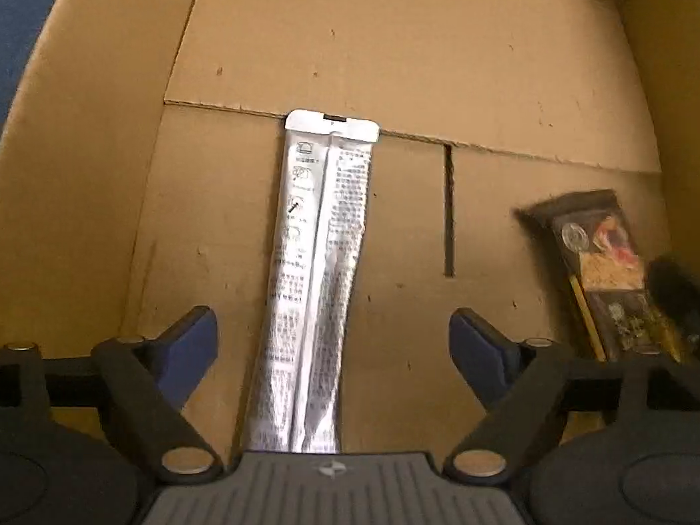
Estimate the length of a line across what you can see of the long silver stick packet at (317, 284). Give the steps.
Physical span ≈ 3.1 cm
Opposite edges: (270, 279), (351, 289)
Apparent span = √((351 − 270)² + (289 − 279)²) = 82 px
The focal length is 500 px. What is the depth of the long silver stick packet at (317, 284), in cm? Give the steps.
Distance = focal length × physical span / apparent span = 500 × 3.1 / 82 = 18.9 cm
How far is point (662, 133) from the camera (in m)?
0.243
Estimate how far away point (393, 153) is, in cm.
22.5
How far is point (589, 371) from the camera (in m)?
0.088
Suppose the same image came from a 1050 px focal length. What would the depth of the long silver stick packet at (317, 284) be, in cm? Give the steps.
Distance = focal length × physical span / apparent span = 1050 × 3.1 / 82 = 39.7 cm
